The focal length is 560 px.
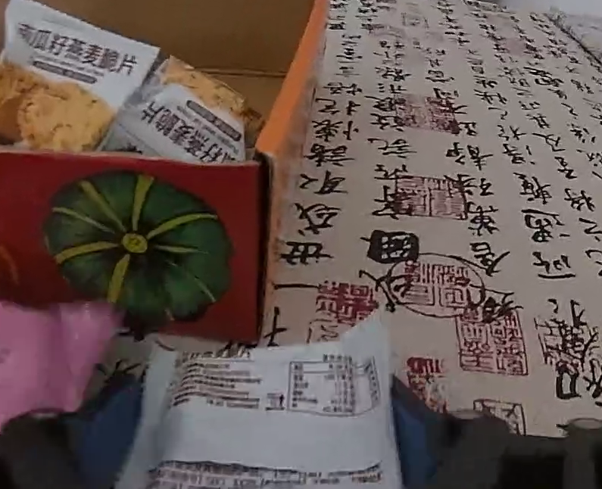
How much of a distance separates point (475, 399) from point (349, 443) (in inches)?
2.35

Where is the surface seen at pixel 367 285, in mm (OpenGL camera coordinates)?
(24, -15, -205)

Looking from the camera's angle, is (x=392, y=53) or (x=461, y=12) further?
(x=461, y=12)

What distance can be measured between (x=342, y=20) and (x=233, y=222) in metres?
0.37

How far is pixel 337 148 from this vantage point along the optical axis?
0.924ft

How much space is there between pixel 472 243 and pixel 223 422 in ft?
0.45

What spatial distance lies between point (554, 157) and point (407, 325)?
0.542 feet

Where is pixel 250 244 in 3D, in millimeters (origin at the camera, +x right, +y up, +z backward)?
(-14, 0, -151)

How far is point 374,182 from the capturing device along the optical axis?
0.26 metres

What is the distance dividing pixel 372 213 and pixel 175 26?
0.19 meters

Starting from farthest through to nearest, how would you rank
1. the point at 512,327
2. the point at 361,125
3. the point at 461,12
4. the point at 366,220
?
the point at 461,12 > the point at 361,125 > the point at 366,220 > the point at 512,327

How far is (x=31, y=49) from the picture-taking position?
0.588ft

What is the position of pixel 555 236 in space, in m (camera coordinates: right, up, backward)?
(0.115, 0.004, -0.236)

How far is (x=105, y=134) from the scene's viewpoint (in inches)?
7.21

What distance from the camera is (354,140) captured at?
0.29m

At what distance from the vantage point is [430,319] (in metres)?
0.19

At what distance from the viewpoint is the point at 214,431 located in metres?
0.13

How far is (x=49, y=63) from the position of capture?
0.18 metres

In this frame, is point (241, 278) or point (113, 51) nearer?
point (241, 278)

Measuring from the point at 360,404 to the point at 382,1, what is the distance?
1.587ft

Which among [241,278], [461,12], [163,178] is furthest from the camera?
[461,12]

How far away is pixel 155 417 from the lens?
5.39 inches

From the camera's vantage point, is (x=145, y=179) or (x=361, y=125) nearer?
(x=145, y=179)
